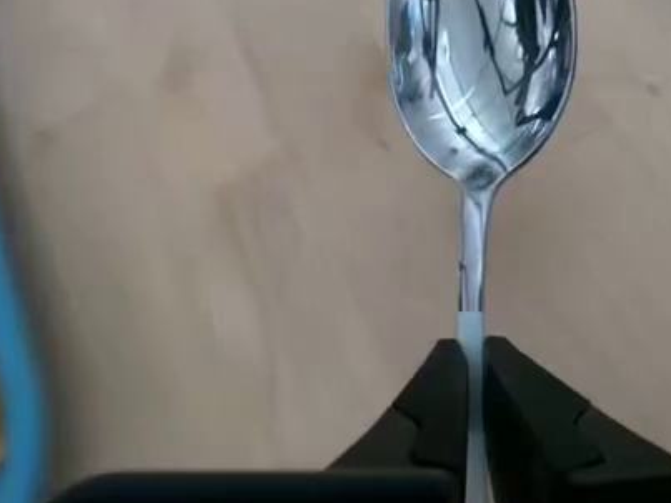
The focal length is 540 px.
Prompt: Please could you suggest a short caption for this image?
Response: Spoon held in a black gripper

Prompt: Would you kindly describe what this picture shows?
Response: A black gripper holds a shiny spoon by its pale handle above a light brown surface, with part of a curved blue object at the left edge.

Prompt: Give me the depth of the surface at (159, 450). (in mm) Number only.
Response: 171

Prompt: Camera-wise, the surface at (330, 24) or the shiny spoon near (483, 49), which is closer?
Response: shiny spoon near (483, 49)

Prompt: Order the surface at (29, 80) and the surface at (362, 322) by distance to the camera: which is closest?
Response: surface at (362, 322)

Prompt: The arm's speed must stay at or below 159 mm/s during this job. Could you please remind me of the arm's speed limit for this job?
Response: 159 mm/s

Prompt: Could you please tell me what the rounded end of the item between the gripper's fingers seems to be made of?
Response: Shiny metal

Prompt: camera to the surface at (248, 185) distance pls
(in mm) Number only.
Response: 192

